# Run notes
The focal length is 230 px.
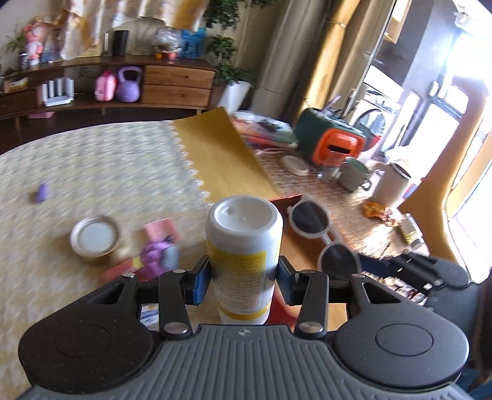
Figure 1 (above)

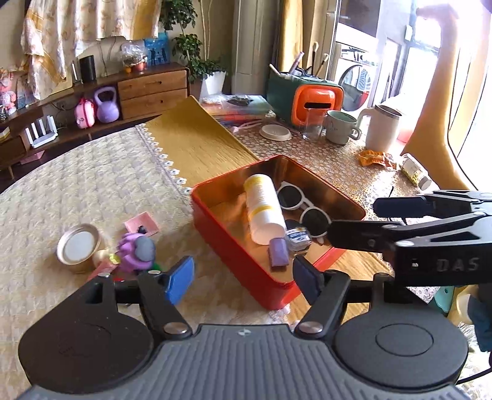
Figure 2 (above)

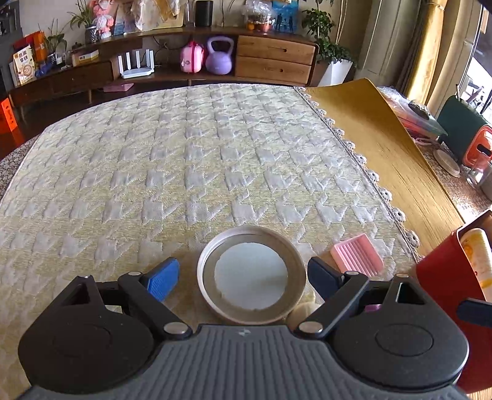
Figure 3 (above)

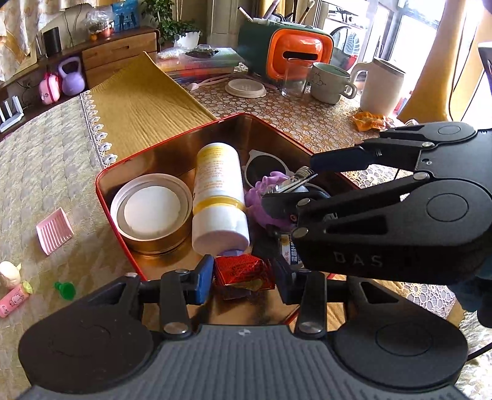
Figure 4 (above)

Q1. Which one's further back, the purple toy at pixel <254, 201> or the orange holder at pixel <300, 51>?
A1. orange holder

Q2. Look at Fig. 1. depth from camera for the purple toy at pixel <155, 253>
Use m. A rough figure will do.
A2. 0.26

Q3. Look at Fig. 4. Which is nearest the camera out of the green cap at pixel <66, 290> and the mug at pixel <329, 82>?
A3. green cap

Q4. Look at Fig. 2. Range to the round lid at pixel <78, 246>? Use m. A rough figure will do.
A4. 0.26

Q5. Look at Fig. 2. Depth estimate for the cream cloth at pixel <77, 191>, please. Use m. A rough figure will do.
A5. 0.37

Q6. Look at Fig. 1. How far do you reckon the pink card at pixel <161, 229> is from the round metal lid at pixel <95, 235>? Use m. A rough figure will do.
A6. 0.10

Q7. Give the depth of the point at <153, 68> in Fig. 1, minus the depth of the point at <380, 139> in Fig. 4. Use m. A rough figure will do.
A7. 1.12

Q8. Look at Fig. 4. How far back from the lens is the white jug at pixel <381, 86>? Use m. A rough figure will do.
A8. 0.37

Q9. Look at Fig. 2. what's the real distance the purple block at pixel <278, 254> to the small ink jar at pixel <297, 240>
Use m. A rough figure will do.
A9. 0.03

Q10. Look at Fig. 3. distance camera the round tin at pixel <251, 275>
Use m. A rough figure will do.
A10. 0.16

